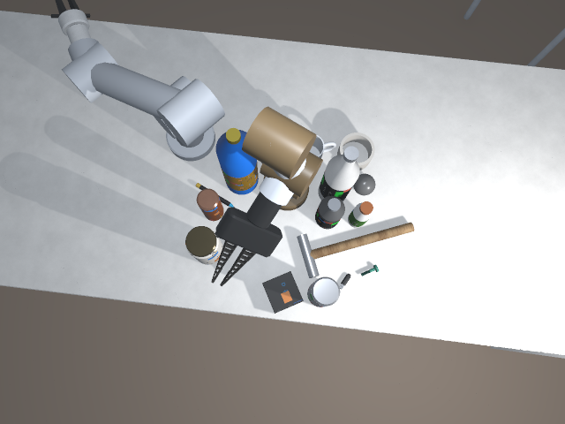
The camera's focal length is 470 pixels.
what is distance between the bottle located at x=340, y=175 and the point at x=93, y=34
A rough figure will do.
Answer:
0.85 m
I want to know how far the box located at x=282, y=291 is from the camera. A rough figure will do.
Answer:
1.17 m
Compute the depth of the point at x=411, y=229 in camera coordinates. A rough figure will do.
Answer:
1.22 m
